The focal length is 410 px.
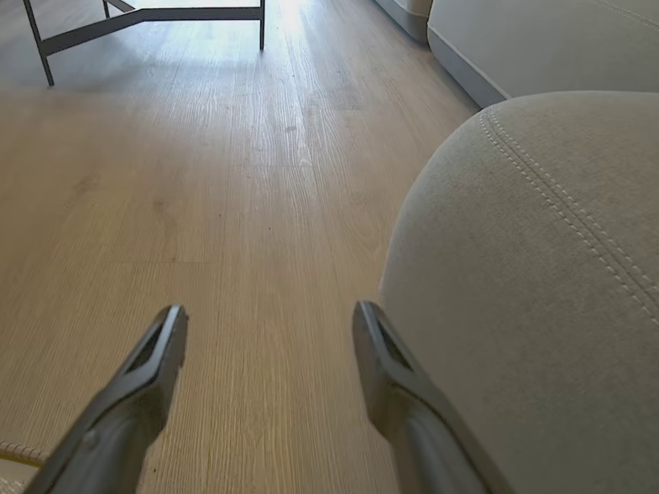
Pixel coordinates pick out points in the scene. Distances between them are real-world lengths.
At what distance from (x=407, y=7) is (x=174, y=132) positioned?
1.001 metres

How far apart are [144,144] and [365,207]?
19.91 inches

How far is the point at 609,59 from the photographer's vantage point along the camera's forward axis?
2.288 feet

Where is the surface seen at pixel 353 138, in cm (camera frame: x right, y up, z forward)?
(5.1, 24.9, 97.9)

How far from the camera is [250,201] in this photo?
2.512 ft

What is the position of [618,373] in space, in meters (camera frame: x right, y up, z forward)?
(0.122, -0.054, 0.195)

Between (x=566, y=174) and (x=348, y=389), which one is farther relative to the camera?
(x=348, y=389)

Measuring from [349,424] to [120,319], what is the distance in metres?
0.327

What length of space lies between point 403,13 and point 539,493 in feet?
5.264

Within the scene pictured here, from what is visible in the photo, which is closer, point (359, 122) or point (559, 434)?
point (559, 434)

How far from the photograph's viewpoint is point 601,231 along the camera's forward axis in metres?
0.228

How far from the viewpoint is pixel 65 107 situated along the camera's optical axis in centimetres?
97.6

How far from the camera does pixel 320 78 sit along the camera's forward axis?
124.2 cm

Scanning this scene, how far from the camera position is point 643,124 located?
277mm

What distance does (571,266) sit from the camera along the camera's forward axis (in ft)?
0.751

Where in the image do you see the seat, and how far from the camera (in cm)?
(610, 283), 21.2 cm

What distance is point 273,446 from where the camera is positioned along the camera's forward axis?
44.6cm

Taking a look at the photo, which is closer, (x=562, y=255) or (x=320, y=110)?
(x=562, y=255)
